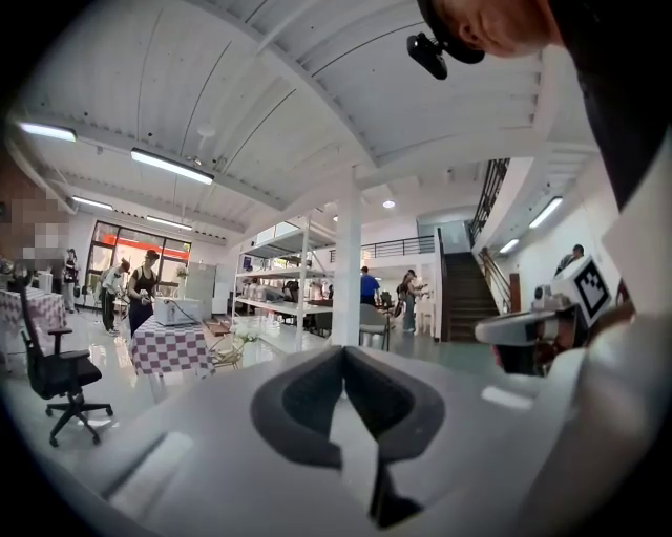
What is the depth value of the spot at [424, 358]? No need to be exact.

Roughly 2.1 metres.

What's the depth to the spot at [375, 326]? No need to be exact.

Roughly 2.0 metres.

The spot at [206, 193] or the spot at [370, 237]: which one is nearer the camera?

The spot at [206, 193].

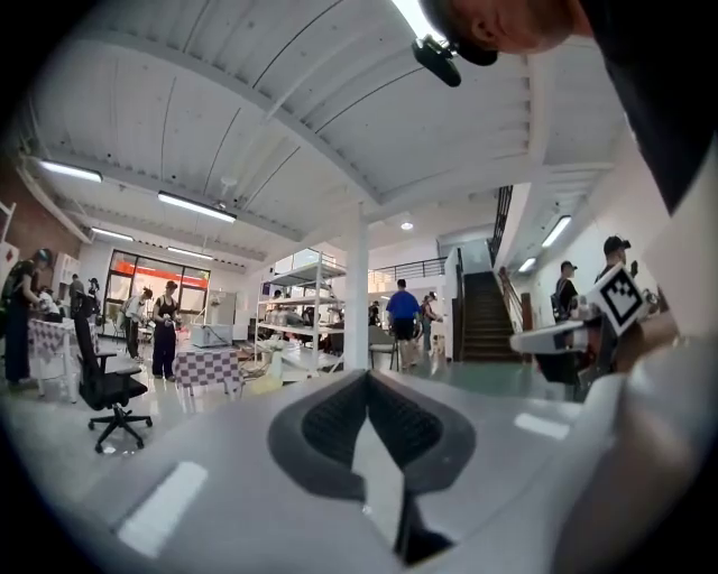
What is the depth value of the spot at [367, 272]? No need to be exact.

Roughly 2.4 metres.

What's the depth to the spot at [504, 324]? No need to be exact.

Roughly 3.4 metres.

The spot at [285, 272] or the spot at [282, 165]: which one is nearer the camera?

The spot at [282, 165].

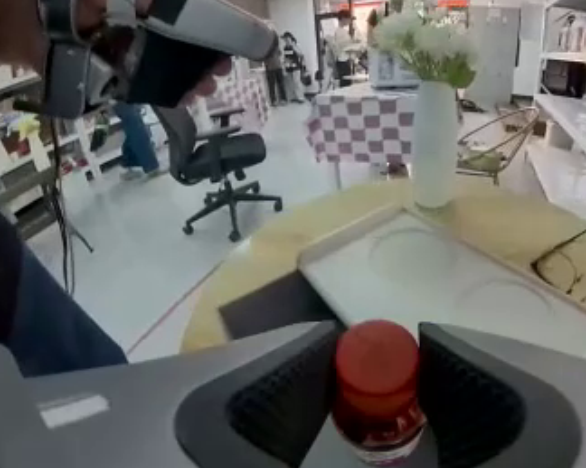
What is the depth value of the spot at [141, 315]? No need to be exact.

Roughly 1.4 metres.

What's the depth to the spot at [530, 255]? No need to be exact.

Roughly 0.3 metres.

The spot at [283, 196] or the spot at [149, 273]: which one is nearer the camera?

The spot at [149, 273].

